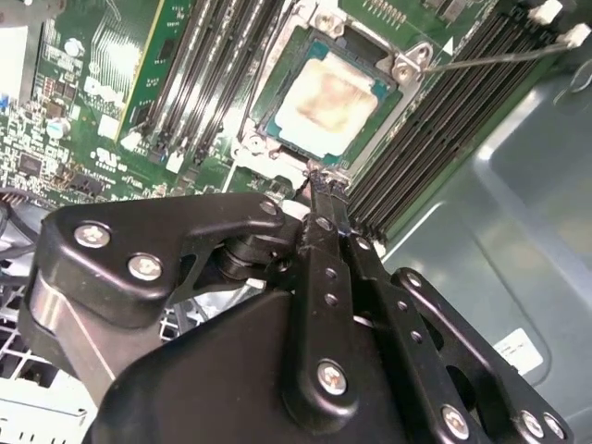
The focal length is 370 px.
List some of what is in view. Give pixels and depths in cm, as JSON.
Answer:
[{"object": "thin locking lever", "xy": [490, 57], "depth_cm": 18.1}]

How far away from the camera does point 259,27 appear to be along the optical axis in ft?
0.560

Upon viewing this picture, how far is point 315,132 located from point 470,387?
0.139 metres

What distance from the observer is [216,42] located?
0.568ft

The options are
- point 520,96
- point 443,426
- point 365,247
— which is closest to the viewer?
point 443,426

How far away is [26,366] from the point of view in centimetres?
21.8

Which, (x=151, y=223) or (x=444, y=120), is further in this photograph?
(x=444, y=120)

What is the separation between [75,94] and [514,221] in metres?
0.228

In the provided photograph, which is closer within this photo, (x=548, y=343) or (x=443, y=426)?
(x=443, y=426)

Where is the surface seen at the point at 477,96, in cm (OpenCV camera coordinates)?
(9.7, -6.5, 19.3)

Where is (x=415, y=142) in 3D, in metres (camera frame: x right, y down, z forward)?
(0.068, -0.043, 0.204)

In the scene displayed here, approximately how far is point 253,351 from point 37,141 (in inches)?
7.99

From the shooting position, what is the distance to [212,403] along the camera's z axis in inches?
2.18

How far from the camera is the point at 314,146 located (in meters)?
0.201

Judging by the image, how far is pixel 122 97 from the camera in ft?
0.622

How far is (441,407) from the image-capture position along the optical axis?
68 mm

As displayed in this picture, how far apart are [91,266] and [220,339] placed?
0.085 feet

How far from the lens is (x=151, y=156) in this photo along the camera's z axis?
0.190m
